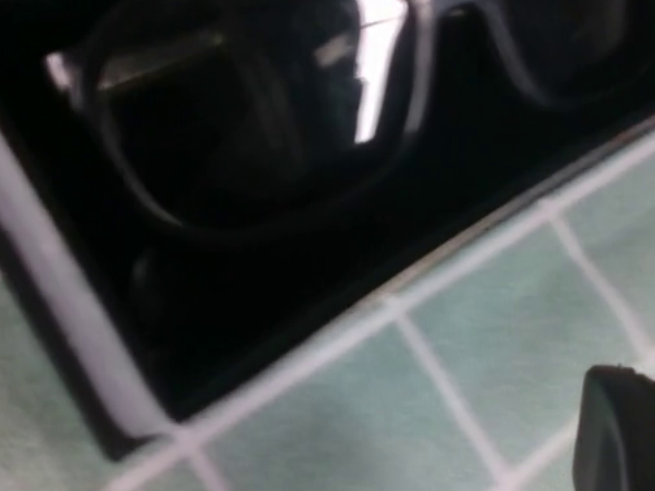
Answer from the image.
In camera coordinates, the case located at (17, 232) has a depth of 0.12 meters.
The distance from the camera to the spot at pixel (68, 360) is 0.13 meters.
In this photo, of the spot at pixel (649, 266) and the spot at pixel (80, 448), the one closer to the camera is the spot at pixel (80, 448).
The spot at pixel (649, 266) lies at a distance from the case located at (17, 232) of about 0.13 meters.
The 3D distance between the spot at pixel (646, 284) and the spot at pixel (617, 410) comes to 0.09 meters.
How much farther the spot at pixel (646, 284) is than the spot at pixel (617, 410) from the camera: 0.08 meters.
